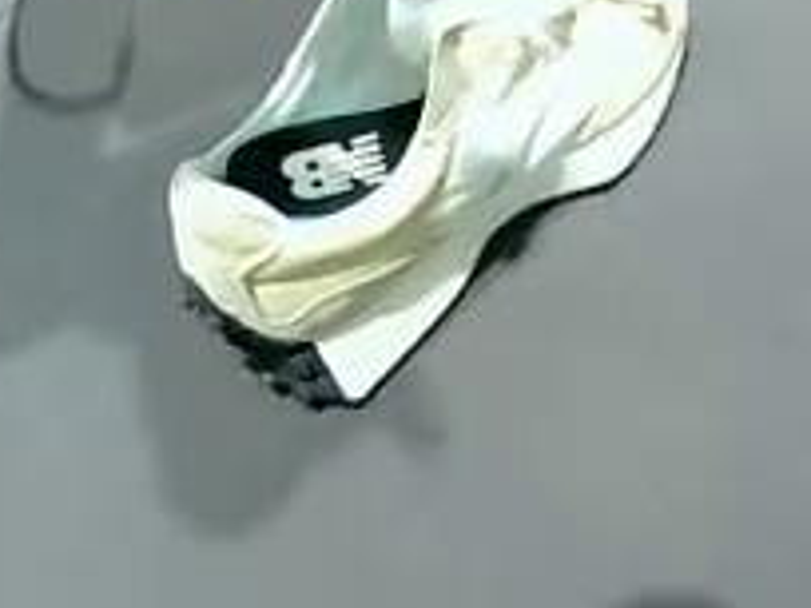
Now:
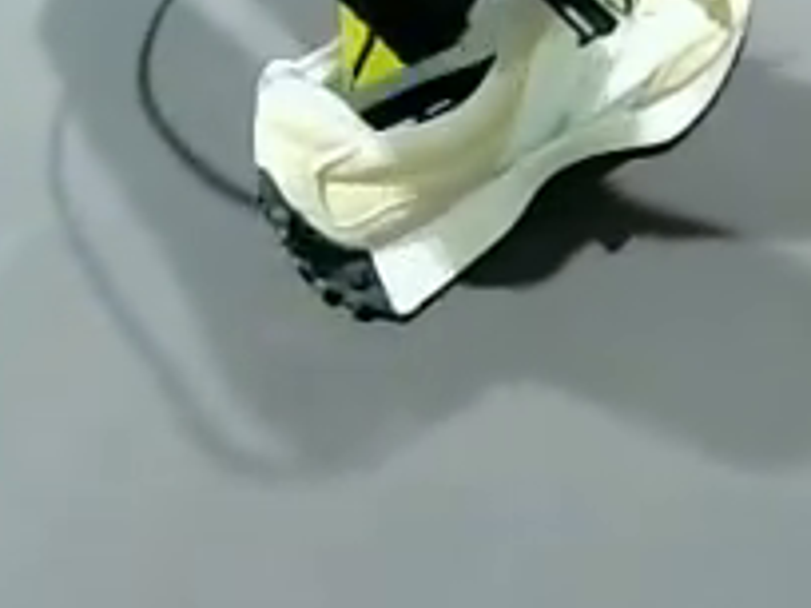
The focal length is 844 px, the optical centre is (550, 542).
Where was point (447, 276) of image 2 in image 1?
[396, 355]
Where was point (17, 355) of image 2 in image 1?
out of view
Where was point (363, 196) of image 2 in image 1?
[297, 292]
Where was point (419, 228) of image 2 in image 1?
[361, 312]
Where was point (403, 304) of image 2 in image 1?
[354, 389]
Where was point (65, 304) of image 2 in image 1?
[15, 411]
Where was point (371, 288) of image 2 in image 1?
[320, 378]
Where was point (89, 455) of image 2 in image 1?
[58, 570]
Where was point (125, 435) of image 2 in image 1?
[90, 546]
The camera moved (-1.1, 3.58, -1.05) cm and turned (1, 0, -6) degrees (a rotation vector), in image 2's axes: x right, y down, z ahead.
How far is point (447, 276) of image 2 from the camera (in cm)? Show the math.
Match in image 1: (396, 355)
Lens distortion: too large to triangulate
Estimated depth ≈ 35.4 cm
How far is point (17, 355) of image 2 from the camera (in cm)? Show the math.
Match in image 1: out of view, so can't triangulate
Estimated depth ≈ 36.7 cm
